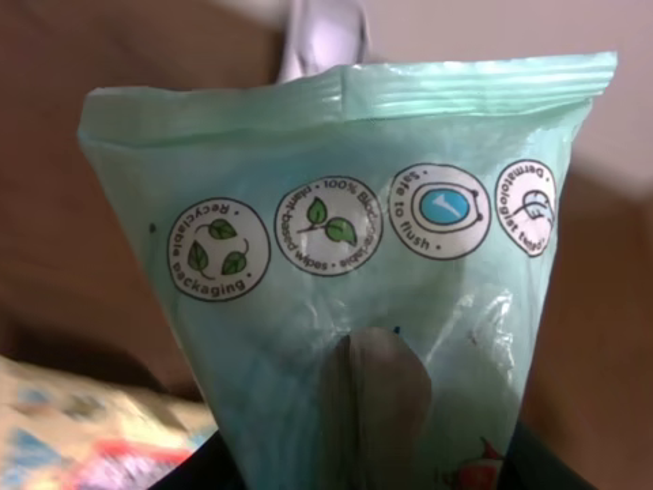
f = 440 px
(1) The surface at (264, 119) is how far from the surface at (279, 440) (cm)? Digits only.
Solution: 6.0
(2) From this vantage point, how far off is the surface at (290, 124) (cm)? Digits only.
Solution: 9.1
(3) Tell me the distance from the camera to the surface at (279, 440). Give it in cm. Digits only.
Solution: 6.6
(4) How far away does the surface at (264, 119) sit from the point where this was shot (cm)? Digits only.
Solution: 9.2
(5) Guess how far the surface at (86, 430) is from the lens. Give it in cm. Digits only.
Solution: 28.4
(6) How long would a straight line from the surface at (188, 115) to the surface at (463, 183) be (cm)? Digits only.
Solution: 5.7
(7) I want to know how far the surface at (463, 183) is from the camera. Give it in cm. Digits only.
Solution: 7.9
